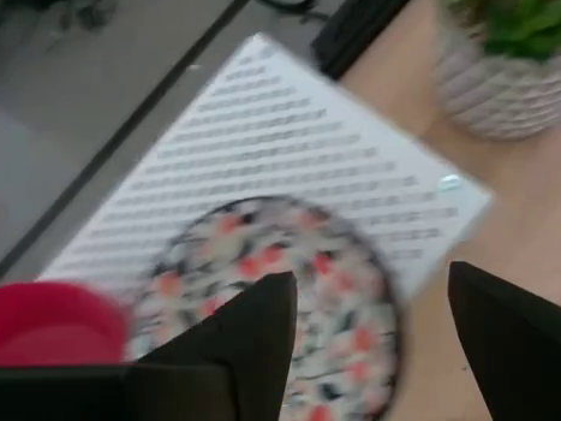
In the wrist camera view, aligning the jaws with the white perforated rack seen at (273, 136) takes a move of 5.3cm left and 0.9cm up.
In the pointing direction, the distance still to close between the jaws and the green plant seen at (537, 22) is 17.6cm.
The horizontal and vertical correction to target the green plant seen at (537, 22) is 11.9cm right and 8.3cm up.
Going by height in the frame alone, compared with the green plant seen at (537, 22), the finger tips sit lower.
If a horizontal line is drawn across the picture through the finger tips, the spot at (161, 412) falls below it.
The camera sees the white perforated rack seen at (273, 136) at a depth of 27.5cm.
